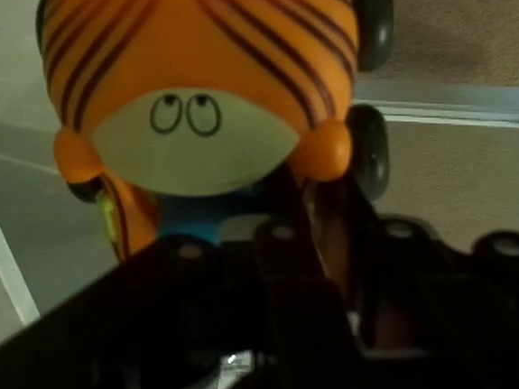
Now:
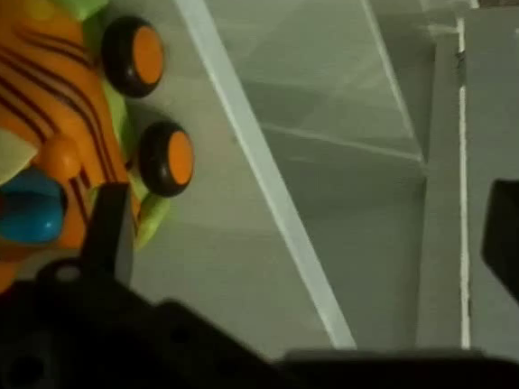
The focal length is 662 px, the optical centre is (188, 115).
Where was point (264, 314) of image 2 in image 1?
out of view
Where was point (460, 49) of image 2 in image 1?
hidden
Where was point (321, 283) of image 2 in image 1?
[18, 287]
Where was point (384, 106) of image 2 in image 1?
hidden
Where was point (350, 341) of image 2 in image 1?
hidden
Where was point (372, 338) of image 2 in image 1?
hidden
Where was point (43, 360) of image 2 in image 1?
on the gripper
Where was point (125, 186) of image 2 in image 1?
on the gripper
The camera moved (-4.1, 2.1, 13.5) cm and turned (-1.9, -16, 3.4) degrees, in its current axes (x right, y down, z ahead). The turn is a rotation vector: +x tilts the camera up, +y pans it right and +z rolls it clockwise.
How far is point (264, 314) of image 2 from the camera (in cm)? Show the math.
Match in image 1: out of view, so can't triangulate
Estimated depth ~ 29.7 cm
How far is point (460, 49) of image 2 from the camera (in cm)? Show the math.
Match in image 1: hidden, so can't triangulate
Estimated depth ~ 70.9 cm
